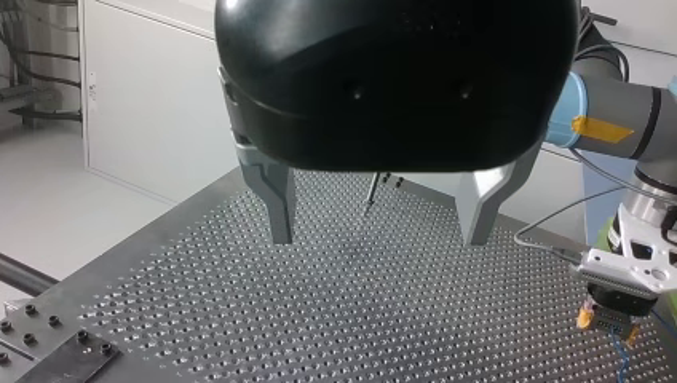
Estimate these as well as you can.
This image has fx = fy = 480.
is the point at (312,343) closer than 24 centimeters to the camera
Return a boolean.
false
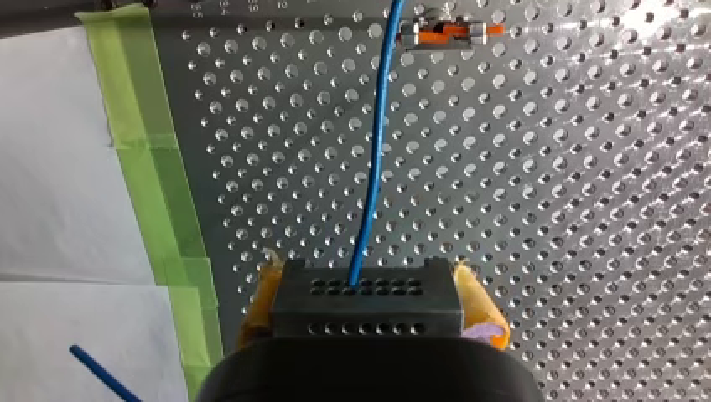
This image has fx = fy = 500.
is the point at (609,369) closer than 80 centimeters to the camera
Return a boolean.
true
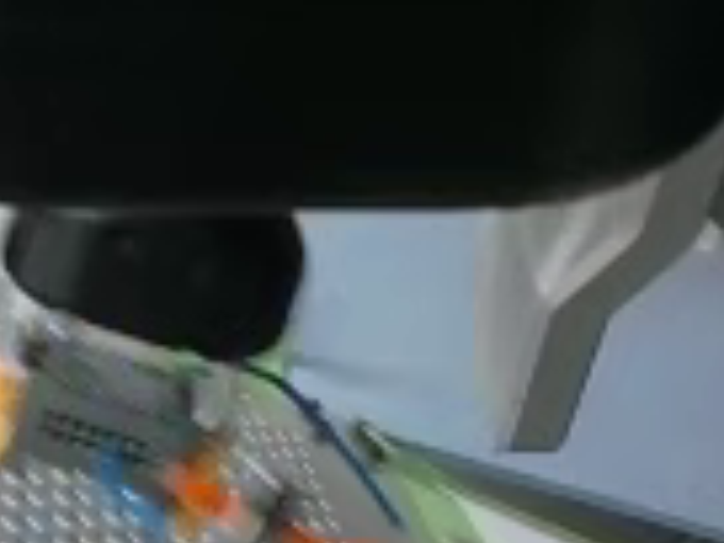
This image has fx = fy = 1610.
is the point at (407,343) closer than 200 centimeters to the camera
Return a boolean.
true
